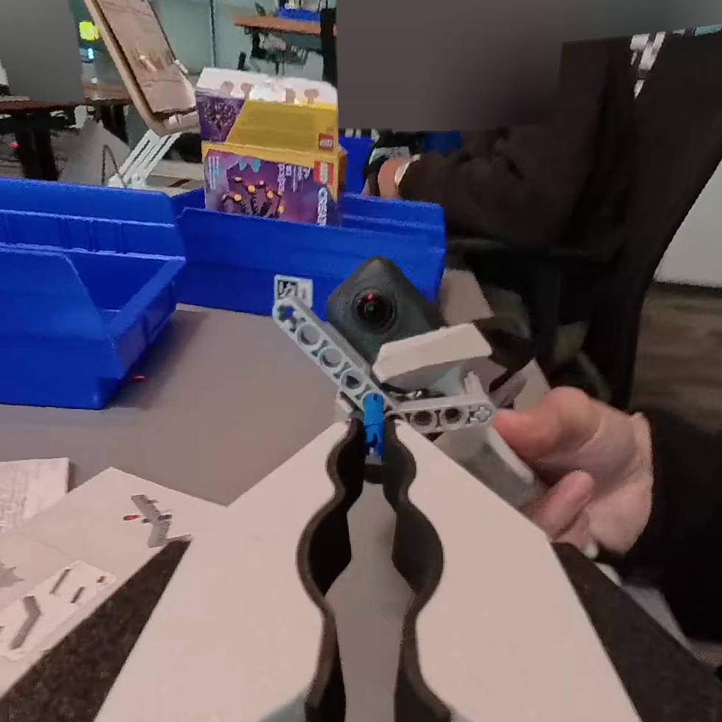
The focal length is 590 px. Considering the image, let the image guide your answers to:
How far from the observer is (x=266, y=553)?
0.293 feet

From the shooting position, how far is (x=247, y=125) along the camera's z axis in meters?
0.642

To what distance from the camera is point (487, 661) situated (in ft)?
0.227

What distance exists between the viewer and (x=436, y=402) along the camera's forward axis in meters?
0.166

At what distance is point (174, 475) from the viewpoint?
1.092 feet

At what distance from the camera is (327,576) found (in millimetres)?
99

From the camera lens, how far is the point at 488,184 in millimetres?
930

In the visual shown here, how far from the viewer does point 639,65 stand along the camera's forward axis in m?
1.713

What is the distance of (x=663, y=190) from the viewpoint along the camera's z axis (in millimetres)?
1025
